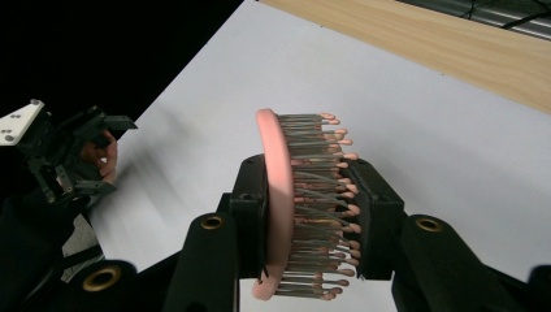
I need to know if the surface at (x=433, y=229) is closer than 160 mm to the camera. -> Yes
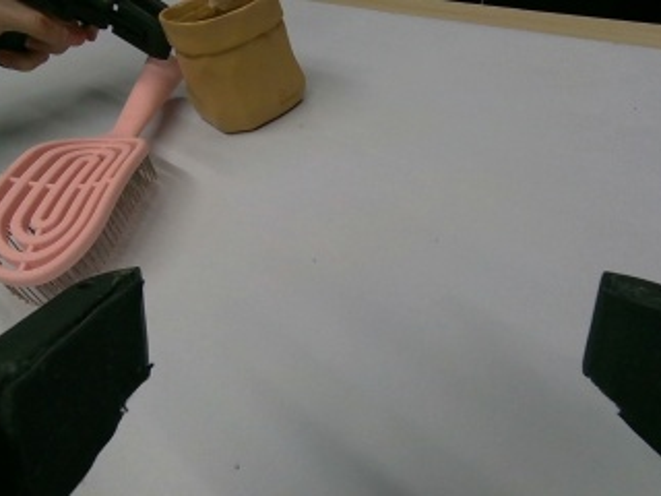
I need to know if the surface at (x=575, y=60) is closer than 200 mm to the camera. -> No
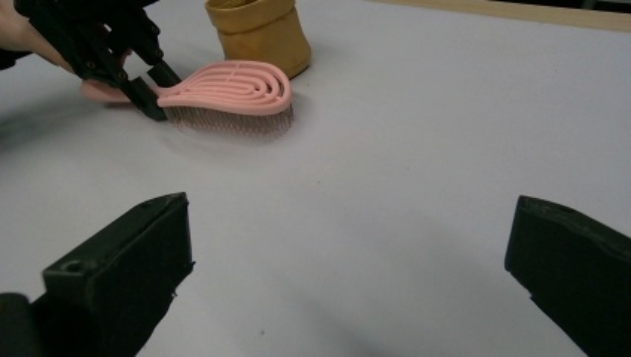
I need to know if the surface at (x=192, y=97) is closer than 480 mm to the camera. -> Yes
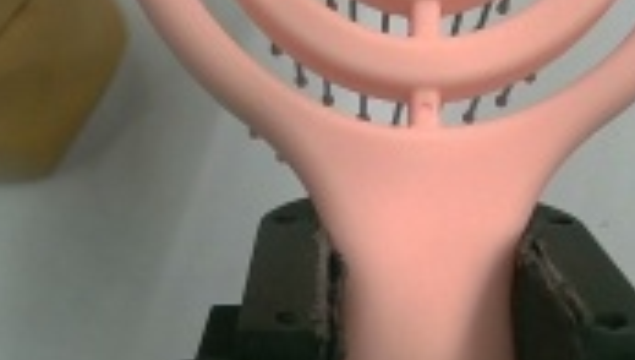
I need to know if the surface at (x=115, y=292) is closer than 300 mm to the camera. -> Yes
